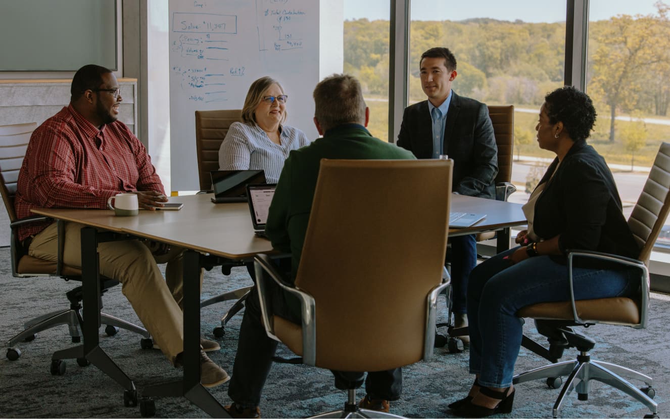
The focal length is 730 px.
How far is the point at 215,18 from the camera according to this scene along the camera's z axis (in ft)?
17.3

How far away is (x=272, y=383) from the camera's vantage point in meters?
2.88

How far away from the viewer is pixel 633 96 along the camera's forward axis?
445cm

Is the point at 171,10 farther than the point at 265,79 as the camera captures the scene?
Yes

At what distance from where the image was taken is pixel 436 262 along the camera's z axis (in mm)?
1975

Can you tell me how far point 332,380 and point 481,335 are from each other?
0.66 meters

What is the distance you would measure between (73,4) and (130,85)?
0.73 metres

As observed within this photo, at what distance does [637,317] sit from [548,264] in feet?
1.08

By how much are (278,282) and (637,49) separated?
3.29 metres

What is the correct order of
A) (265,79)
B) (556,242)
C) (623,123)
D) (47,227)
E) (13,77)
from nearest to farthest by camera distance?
(556,242), (47,227), (265,79), (623,123), (13,77)

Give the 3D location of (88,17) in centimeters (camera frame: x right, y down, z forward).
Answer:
(-191, -149, 566)

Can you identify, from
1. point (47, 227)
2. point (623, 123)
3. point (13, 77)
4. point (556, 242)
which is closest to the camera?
point (556, 242)

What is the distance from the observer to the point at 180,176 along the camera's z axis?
217 inches

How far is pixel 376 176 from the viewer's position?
71.4 inches

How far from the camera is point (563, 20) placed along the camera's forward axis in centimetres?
480

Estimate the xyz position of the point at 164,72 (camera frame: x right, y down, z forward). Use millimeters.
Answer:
(-1392, -1125, 5957)

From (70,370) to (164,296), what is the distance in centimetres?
60

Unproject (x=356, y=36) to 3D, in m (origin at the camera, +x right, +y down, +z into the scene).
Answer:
(0.19, -1.49, 6.29)

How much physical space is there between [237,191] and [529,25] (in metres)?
2.75

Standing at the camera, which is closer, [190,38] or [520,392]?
[520,392]

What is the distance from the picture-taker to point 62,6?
5527 millimetres

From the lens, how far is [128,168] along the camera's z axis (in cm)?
343

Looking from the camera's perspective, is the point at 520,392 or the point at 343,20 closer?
the point at 520,392
